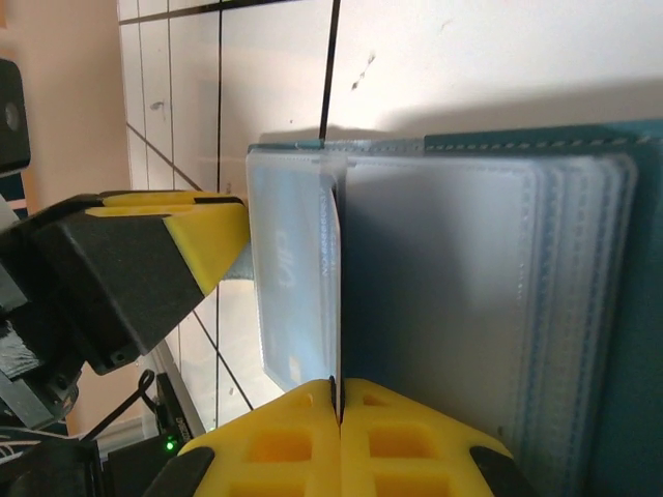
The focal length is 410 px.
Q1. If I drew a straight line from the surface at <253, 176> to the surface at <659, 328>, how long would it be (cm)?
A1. 13 centimeters

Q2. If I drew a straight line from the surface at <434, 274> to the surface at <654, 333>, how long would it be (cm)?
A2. 4 centimeters

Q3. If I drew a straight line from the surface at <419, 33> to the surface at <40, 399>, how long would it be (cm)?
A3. 17 centimeters

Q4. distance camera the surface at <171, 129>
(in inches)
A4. 12 inches

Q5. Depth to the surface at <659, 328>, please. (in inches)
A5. 2 inches

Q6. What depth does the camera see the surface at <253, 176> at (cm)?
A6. 15 centimeters

